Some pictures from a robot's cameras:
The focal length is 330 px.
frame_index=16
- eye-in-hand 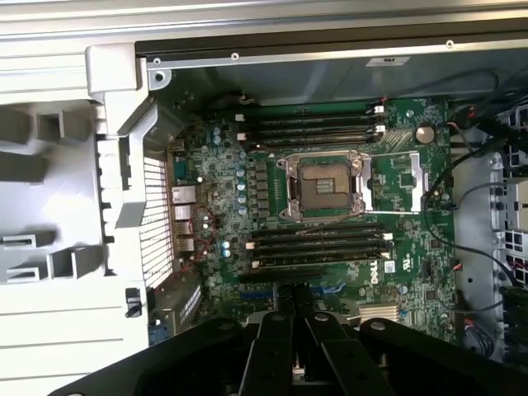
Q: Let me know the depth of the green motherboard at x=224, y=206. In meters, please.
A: 0.359 meters.
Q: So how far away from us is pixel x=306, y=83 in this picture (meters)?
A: 0.284 meters.
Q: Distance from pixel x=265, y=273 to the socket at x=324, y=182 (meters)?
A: 0.119 meters.
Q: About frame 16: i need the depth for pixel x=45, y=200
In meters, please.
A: 0.365 meters.
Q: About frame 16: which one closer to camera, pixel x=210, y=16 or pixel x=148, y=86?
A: Pixel x=148, y=86.
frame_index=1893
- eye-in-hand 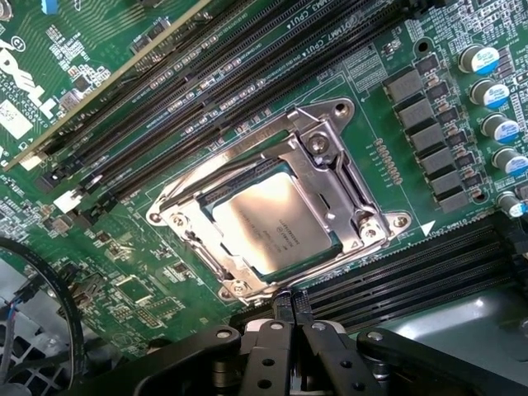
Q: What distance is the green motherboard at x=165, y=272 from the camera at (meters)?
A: 0.169 meters.
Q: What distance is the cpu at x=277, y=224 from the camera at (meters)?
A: 0.137 meters.
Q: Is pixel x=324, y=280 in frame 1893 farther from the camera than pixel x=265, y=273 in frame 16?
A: No.
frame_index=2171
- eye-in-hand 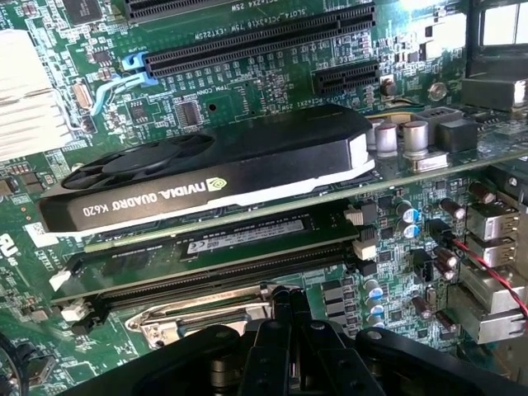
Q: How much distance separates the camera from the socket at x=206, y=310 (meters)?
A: 0.180 meters.
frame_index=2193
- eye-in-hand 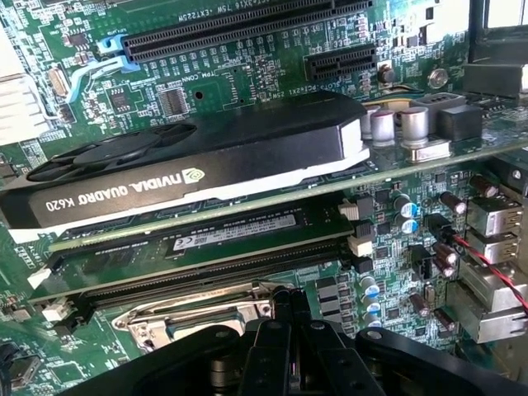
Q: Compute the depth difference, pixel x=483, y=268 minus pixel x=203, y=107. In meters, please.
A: 0.030 meters.
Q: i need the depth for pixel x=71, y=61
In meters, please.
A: 0.122 meters.
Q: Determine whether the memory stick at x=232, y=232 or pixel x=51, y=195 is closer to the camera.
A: Pixel x=51, y=195.
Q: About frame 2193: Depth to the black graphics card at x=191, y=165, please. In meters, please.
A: 0.070 meters.
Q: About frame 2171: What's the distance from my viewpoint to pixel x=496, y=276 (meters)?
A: 0.141 meters.
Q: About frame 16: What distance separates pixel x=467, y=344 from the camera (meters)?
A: 0.371 meters.
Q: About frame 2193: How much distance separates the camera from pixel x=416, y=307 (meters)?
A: 0.180 meters.
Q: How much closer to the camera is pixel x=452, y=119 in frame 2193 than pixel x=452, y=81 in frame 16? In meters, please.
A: 0.226 meters.
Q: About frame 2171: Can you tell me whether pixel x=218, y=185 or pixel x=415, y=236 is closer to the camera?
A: Pixel x=218, y=185.
